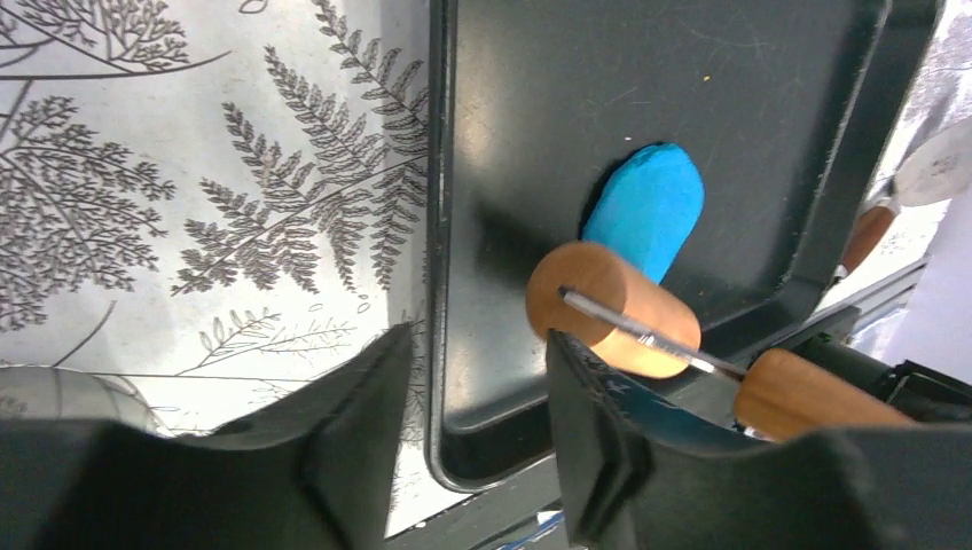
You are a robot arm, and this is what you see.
The fingertips would come level with the black tray at (760,80) after a forward move of 163 mm.
The distance separating the roller handle at (794,400) from the fingertips is 98 mm.
The left-right offset of the black tray at (760,80) with respect to the end effector is 144 mm right.
